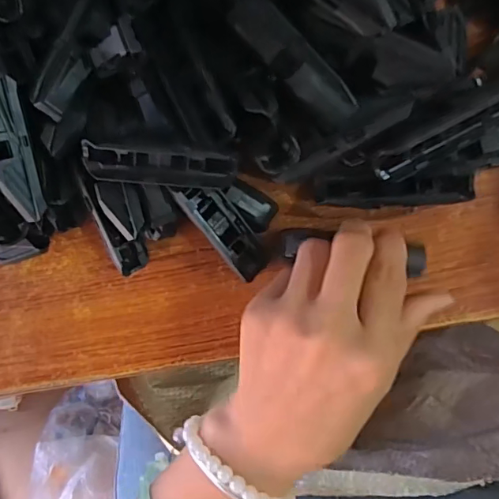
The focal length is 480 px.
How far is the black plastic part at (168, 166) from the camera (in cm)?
23.2
